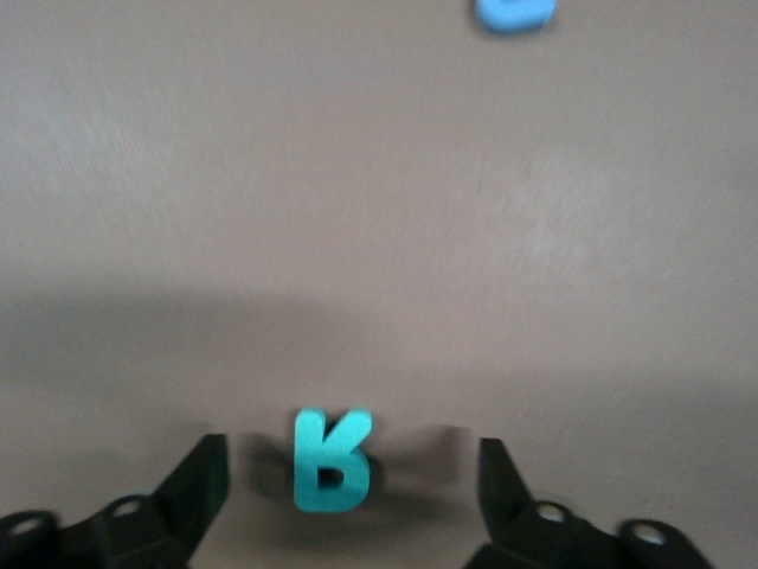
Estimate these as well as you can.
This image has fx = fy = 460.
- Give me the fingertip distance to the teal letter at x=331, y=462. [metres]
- 0.013 m
